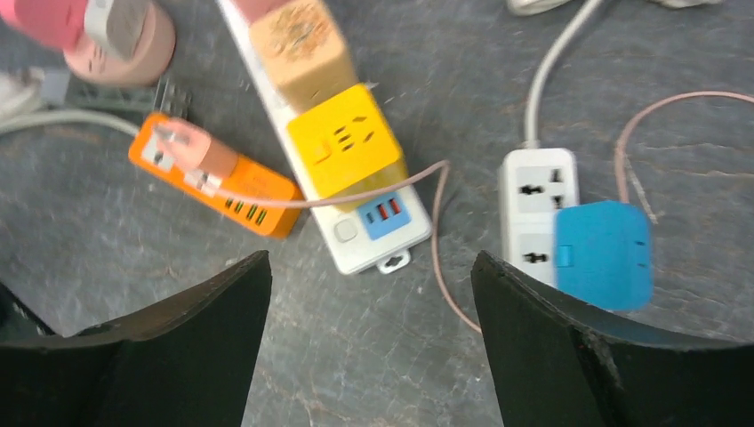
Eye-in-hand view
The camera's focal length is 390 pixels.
1. If the image is revealed gradually from the bottom up, which of the beige plug located at (297, 37) or the yellow plug located at (347, 144) appears first?
The yellow plug
2. Would nudging the beige plug located at (297, 37) a little to the left in the camera's view make the gap between the beige plug located at (297, 37) and the gripper larger or smaller?
Larger
3. If a waterline drawn on the image rose steadily from its bottom edge, which of the yellow plug located at (347, 144) or the beige plug located at (297, 37) would it reach last?
The beige plug
